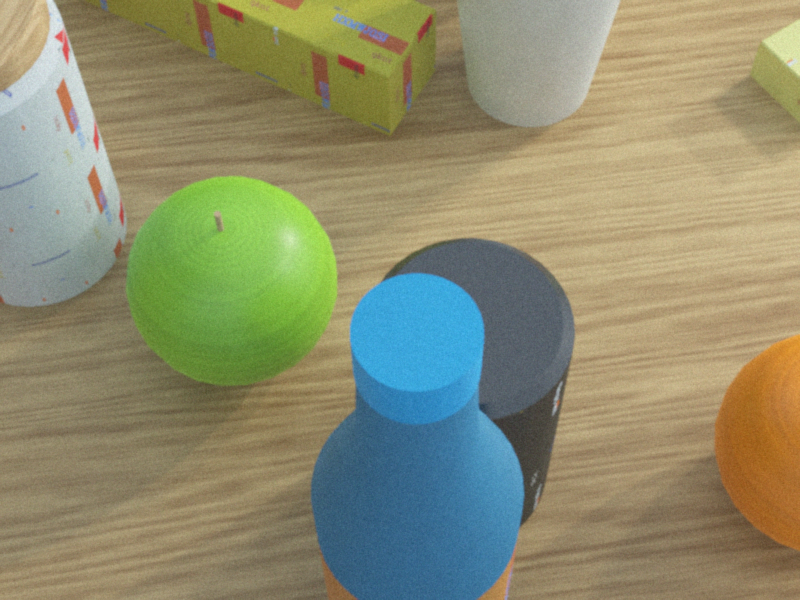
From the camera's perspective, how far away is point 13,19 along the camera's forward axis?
465mm

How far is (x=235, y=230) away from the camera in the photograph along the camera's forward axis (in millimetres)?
508

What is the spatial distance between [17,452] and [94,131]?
0.427ft

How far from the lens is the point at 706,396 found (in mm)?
556

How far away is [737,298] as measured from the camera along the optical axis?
1.896ft

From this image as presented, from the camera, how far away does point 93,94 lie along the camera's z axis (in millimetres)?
635

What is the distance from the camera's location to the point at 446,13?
65.7 centimetres

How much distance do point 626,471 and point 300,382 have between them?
0.134 metres

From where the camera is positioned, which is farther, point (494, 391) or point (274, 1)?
point (274, 1)

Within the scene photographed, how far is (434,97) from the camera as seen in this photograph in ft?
2.074

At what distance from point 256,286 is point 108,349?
0.320ft

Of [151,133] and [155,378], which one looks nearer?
[155,378]

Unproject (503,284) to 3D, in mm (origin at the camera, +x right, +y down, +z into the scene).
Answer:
(33, -5, 441)

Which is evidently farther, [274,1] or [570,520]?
[274,1]

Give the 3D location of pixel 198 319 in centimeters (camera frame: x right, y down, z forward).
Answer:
(-7.3, 0.7, 50.4)

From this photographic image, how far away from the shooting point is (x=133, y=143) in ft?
2.038

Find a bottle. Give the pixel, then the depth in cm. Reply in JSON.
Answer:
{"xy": [417, 457], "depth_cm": 33.3}

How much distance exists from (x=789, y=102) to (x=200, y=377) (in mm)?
292
